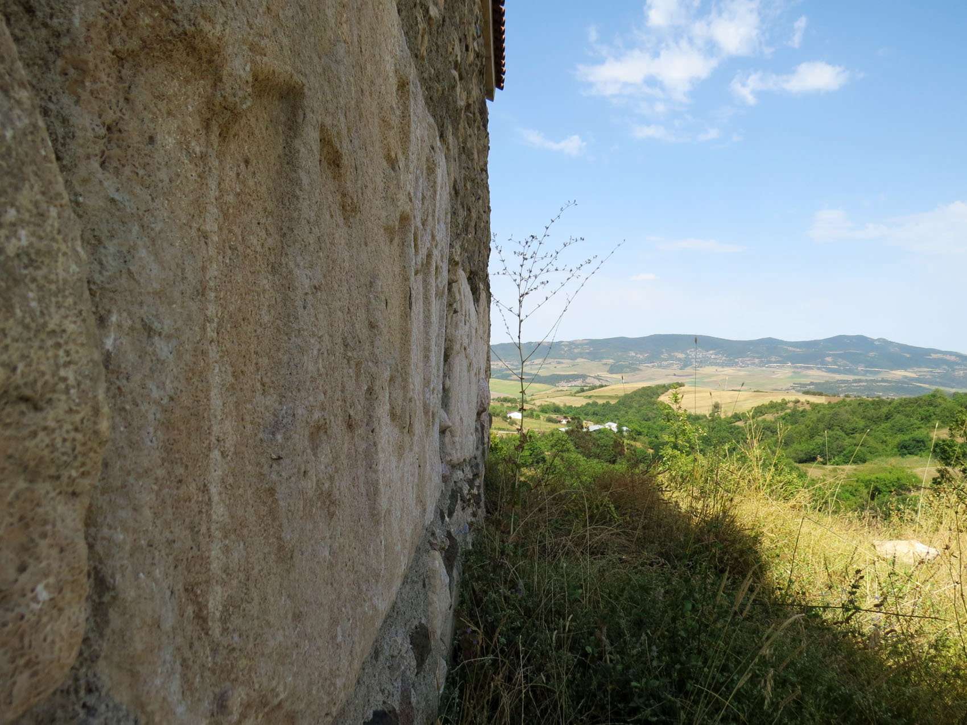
the pitted limestone block at (462, 367) real-world length (metres): 1.25
